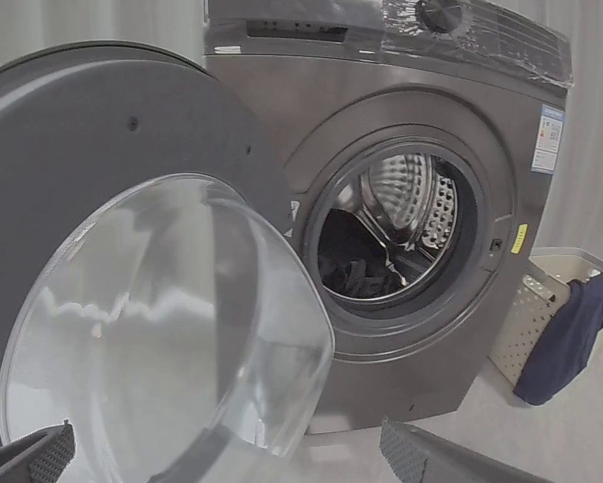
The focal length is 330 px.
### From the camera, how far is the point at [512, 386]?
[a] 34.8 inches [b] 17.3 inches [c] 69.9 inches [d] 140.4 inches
[a] 34.8 inches

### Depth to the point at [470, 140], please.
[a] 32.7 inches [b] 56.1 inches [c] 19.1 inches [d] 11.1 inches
[c] 19.1 inches

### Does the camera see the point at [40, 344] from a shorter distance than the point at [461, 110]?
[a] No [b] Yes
[b] Yes

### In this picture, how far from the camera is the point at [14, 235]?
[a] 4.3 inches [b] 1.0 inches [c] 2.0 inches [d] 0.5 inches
[a] 4.3 inches

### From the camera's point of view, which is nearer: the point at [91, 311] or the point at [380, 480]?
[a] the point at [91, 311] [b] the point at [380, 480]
[a] the point at [91, 311]

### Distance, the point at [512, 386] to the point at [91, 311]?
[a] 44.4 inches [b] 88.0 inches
[a] 44.4 inches

